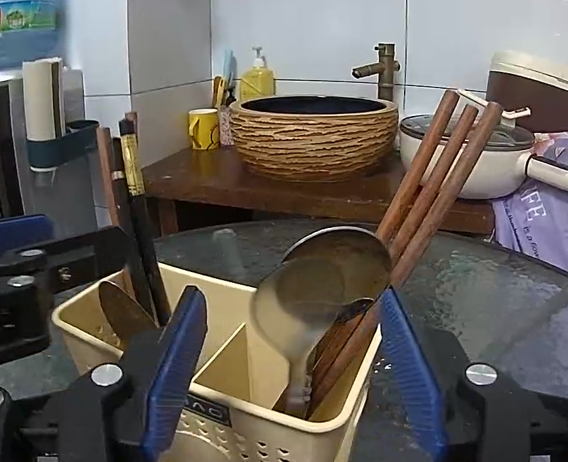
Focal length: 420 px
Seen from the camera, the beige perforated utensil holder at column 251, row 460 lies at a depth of 152 millimeters.
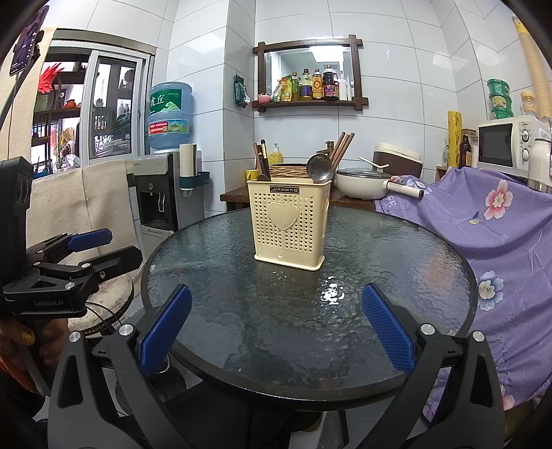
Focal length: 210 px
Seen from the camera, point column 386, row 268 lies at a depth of 366 millimeters.
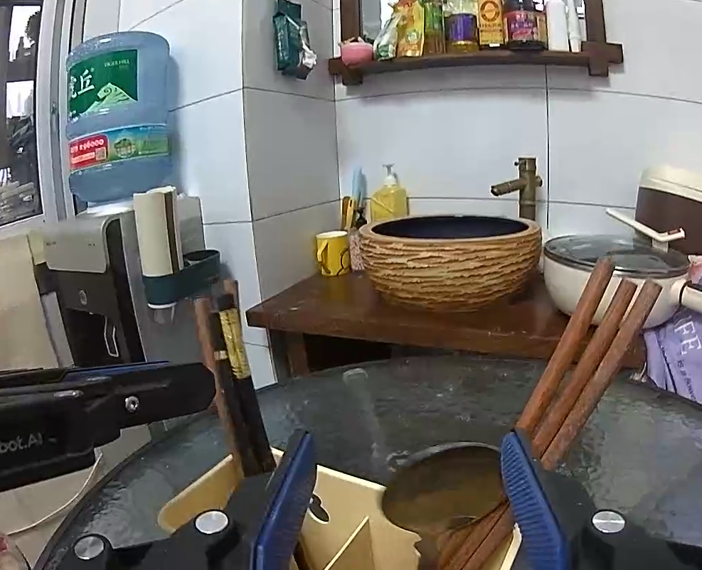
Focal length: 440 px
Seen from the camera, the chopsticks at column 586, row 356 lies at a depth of 131 millimeters.
